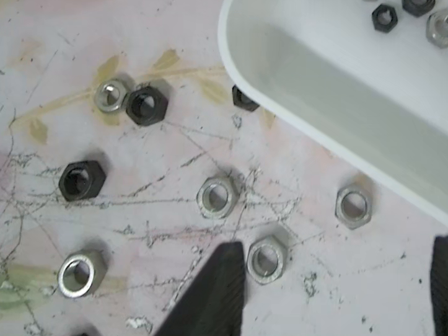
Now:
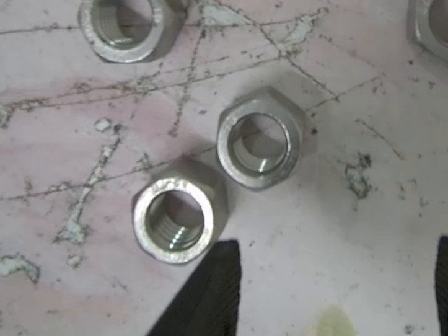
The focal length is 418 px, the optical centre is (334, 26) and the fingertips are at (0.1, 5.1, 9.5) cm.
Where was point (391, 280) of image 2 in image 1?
out of view
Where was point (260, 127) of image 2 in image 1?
[266, 255]
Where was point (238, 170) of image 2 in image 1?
[255, 274]
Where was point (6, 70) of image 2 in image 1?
[156, 219]
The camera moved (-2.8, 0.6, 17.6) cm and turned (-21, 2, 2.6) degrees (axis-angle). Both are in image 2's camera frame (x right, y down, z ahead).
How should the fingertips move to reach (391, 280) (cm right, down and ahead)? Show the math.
Match in image 1: out of view, so can't triangulate
Depth by eye ≈ 12.8 cm
Right of the camera ≈ 1.7 cm
Down from the camera ≈ 7.3 cm
From the fingertips = (right, down, depth) - fingertips = (1.7, 7.3, 12.8) - (0.1, 5.1, 9.5) = (1.6, 2.2, 3.3) cm
Is that point where the fingertips would close? no
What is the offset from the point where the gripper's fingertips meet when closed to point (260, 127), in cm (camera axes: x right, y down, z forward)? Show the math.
Match in image 1: (266, 255)
Lens distortion: small, but non-square pixels can throw off triangulation
Depth by eye ≈ 12.6 cm
Right of the camera = (x - centre x) × depth / focal length = (260 - 334) × 12.6 / 418 = -2.2 cm
Down from the camera = (y - centre y) × depth / focal length = (127 - 26) × 12.6 / 418 = 3.0 cm
From the fingertips = (right, down, depth) - fingertips = (-2.2, 3.0, 12.6) - (0.1, 5.1, 9.5) = (-2.3, -2.1, 3.1) cm
Is that point where the fingertips would close? no
